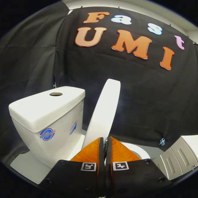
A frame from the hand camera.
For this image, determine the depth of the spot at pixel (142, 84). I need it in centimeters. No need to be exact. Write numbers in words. ninety-four centimetres
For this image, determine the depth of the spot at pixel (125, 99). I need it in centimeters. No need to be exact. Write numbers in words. one hundred five centimetres
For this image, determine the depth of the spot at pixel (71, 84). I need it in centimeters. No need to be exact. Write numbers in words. one hundred eighteen centimetres
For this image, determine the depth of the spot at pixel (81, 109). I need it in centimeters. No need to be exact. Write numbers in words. fifty centimetres
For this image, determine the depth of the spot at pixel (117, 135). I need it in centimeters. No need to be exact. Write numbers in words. one hundred twenty-eight centimetres
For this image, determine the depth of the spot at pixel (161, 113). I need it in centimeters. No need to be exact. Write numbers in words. ninety-nine centimetres
